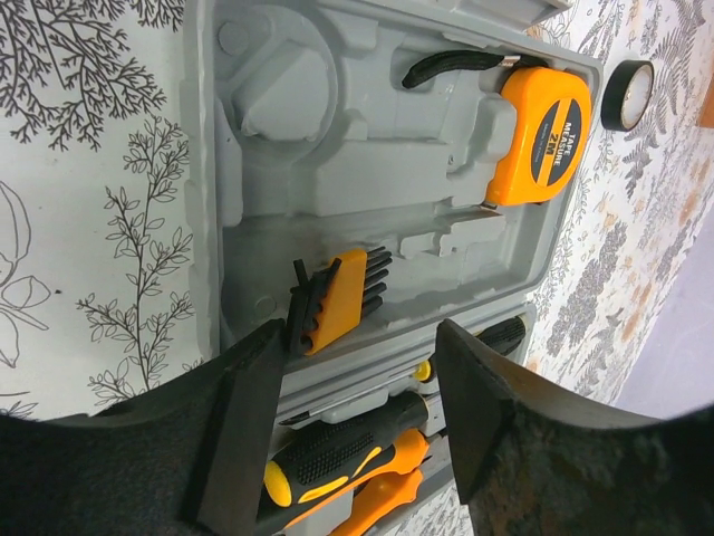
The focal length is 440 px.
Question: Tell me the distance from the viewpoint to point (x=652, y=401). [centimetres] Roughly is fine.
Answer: 60 centimetres

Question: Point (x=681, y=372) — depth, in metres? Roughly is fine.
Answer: 0.58 metres

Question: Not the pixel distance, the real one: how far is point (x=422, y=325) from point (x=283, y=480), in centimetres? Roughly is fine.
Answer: 8 centimetres

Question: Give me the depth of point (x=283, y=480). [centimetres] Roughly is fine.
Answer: 16 centimetres

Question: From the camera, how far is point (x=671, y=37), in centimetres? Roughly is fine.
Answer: 30 centimetres

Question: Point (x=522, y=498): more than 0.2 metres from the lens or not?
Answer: No

